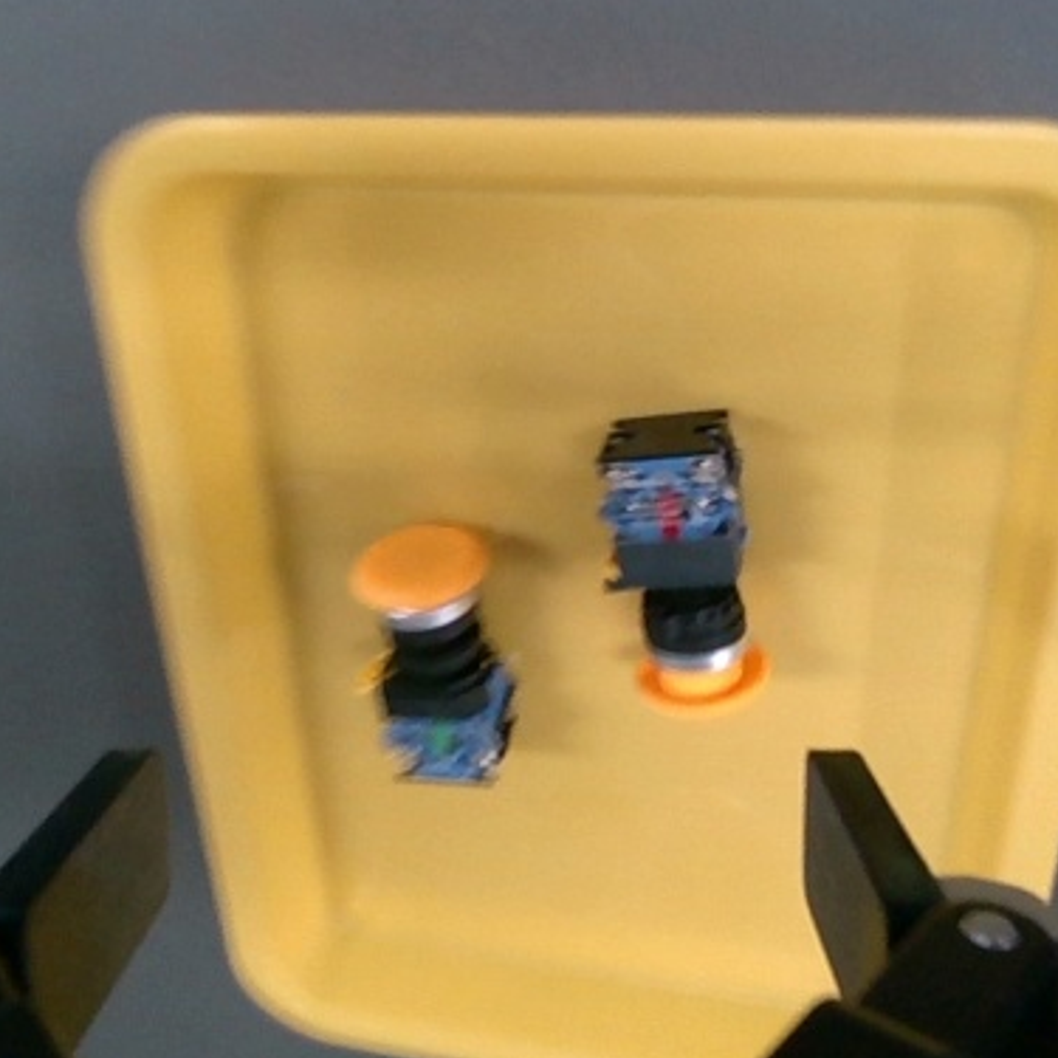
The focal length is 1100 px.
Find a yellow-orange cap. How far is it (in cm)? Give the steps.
Position in the image: (424, 568)
Endpoints: (354, 569), (486, 569)
Size in the image = 486 - 354 = 132 px
Real size ≈ 3.9 cm
Depth = focal length · real size / size in the image = 1100 · 3.9 / 132 = 32.5 cm
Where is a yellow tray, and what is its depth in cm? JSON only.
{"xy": [379, 323], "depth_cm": 31.1}
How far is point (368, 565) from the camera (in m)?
0.319
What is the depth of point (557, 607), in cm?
33.7
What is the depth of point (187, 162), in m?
0.274
